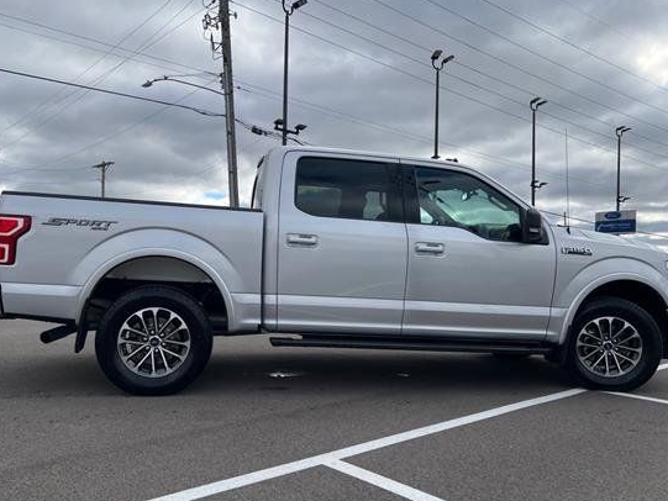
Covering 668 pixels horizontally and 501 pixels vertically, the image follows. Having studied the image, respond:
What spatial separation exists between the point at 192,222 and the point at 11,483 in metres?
2.53

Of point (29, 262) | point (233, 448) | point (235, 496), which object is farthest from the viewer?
point (29, 262)

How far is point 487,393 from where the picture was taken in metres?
6.07

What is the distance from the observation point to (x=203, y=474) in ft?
12.3

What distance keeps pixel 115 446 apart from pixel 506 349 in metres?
3.45

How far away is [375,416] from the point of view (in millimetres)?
5106

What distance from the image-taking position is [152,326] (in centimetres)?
546

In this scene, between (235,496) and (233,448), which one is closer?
(235,496)

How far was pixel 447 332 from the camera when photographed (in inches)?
230

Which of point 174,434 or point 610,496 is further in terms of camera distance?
point 174,434

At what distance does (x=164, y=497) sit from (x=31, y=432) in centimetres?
166

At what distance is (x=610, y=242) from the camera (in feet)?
20.4

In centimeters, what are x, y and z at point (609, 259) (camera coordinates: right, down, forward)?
(259, 9, 616)

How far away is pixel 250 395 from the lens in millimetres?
5712

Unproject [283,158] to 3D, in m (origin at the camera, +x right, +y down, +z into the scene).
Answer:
(-0.46, -0.84, 5.93)

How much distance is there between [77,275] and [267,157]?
202 cm

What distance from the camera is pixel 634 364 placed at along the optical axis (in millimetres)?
6176

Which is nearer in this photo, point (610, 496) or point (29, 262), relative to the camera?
point (610, 496)

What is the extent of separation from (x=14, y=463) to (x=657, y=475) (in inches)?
153

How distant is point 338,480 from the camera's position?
3694mm

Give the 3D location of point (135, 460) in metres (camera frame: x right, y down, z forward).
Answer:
(-1.23, 1.30, 3.96)

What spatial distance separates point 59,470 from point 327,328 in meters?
2.54

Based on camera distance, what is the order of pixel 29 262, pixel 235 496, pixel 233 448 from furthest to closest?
pixel 29 262 → pixel 233 448 → pixel 235 496
